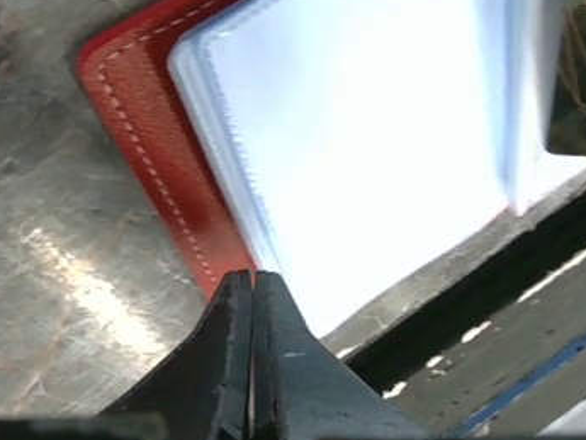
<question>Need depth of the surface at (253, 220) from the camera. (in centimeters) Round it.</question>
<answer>15 cm from the camera.</answer>
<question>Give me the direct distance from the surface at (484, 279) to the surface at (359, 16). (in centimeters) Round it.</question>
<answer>approx 14 cm</answer>
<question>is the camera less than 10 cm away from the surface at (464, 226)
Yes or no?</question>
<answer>no</answer>
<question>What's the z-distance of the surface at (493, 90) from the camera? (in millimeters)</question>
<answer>It's roughly 164 mm from the lens.</answer>
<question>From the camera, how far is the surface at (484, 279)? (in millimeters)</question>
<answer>About 244 mm.</answer>
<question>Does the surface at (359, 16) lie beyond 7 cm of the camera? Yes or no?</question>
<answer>yes</answer>
